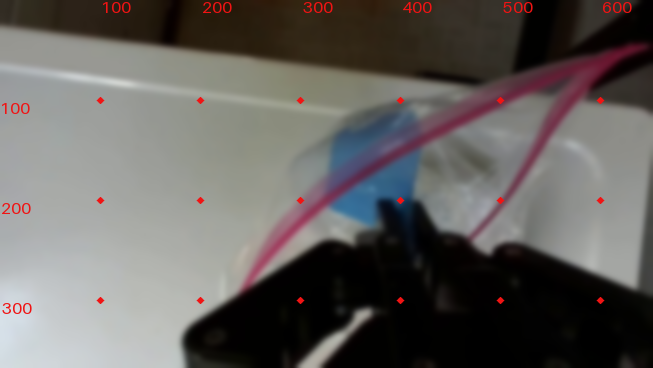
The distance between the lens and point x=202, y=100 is 12.8 inches.
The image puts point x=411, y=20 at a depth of 48.5 inches.
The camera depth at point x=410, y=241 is 5.6 inches.
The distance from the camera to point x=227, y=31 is 50.3 inches.
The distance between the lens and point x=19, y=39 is 13.0 inches.
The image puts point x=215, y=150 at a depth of 12.8 inches.
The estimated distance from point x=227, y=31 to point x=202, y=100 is 42.5 inches.
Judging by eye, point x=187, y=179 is 12.8 inches from the camera.
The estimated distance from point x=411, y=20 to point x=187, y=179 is 44.2 inches.
